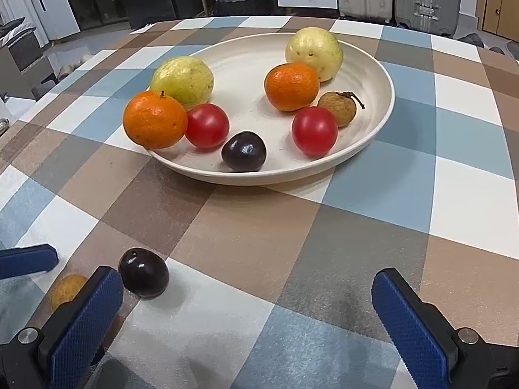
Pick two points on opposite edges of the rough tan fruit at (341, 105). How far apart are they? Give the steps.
True size ~ 2.6 cm
Opposite edges: (328, 91), (353, 118)
Apparent size = sqrt((353 - 328)**2 + (118 - 91)**2) = 37 px
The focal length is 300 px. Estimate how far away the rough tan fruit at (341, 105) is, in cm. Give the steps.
Distance = focal length * true size / apparent size = 300 * 2.6 / 37 = 21.1 cm
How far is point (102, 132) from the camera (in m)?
0.286
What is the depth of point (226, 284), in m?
0.158
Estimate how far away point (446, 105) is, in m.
0.225
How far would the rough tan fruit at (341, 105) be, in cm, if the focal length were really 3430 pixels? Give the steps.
Distance = focal length * true size / apparent size = 3430 * 2.6 / 37 = 241.0 cm
